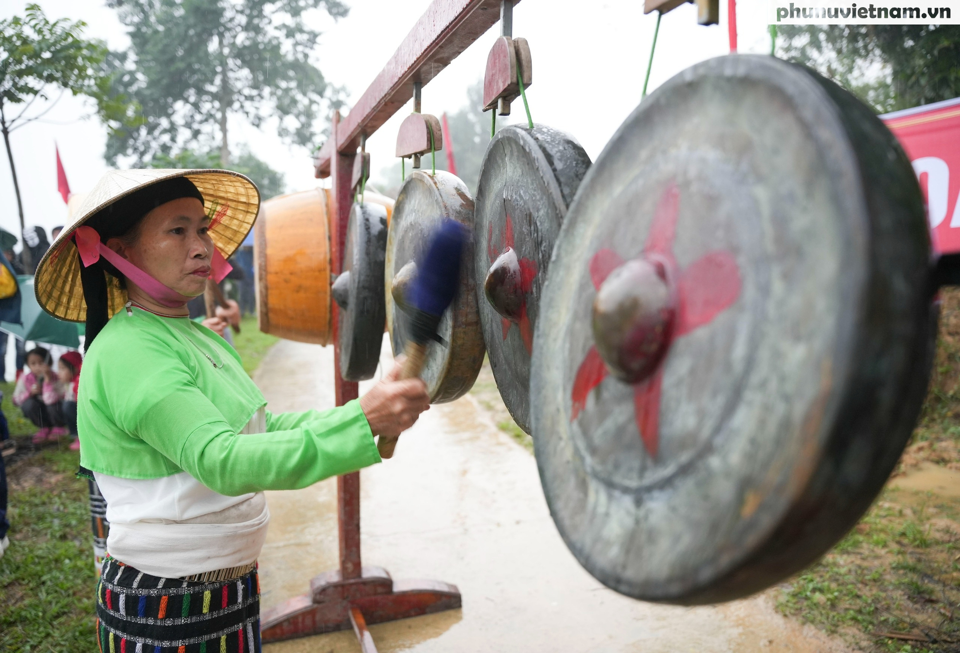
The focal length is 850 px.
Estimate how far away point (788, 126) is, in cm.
75.4
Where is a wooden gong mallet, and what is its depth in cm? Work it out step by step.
Pixel: (430, 301)
Edge pixels: (382, 457), (453, 221)
Apparent span = sqrt((453 - 382)^2 + (457 - 221)^2) = 246 px
True span ≈ 35.6 cm
Distance = focal length * true span / apparent span = 850 * 35.6 / 246 = 123.0 cm
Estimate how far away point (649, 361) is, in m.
0.848
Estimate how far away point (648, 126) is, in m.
0.897
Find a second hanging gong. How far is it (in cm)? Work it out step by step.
Pixel: (519, 243)
Edge pixels: (513, 418), (536, 125)
Apparent span = sqrt((536 - 513)^2 + (418 - 125)^2) = 294 px
True span ≈ 43.5 cm
Distance = focal length * true span / apparent span = 850 * 43.5 / 294 = 125.8 cm
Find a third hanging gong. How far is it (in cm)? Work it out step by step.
Pixel: (730, 332)
Edge pixels: (665, 597), (796, 67)
Apparent span = sqrt((796 - 665)^2 + (597 - 67)^2) = 546 px
True span ≈ 49.7 cm
Distance = focal length * true span / apparent span = 850 * 49.7 / 546 = 77.4 cm
